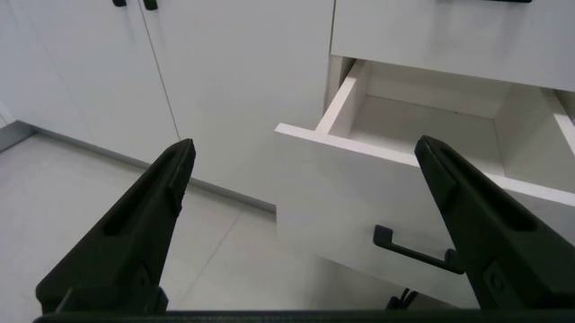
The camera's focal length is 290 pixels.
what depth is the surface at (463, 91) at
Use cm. 63.7 cm.
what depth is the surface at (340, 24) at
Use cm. 46.2 cm.
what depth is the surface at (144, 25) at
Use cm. 60.6 cm.
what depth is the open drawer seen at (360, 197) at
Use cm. 33.6 cm.
